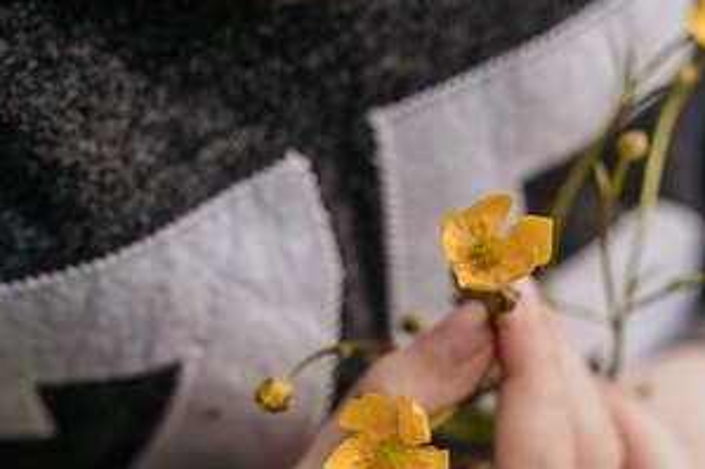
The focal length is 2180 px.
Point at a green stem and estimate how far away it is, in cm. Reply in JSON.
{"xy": [649, 203], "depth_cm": 42.8}
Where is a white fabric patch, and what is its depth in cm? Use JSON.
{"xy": [137, 328], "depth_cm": 40.4}
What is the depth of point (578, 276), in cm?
45.1
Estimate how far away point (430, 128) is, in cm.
40.6
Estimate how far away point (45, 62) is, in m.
0.371
